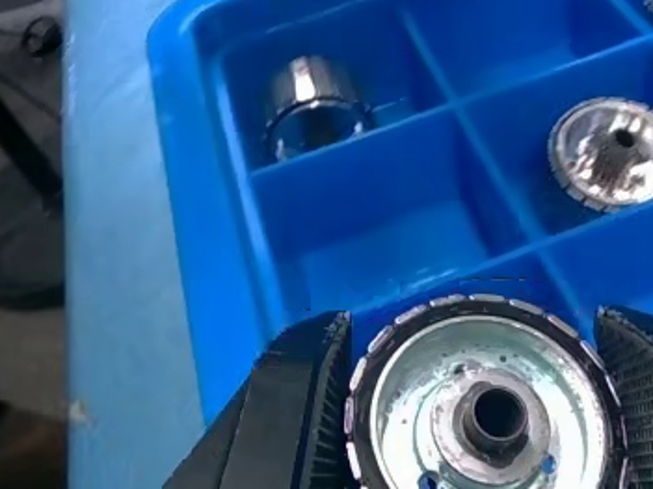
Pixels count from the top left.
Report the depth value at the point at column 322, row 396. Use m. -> The depth is 0.080 m.
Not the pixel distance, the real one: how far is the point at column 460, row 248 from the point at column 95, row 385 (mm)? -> The distance is about 107 mm.
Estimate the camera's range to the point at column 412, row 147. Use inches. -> About 7.2 in.
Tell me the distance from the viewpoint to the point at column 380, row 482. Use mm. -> About 86 mm from the camera.
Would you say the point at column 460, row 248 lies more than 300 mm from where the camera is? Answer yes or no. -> no
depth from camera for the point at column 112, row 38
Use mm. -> 320 mm from the camera.
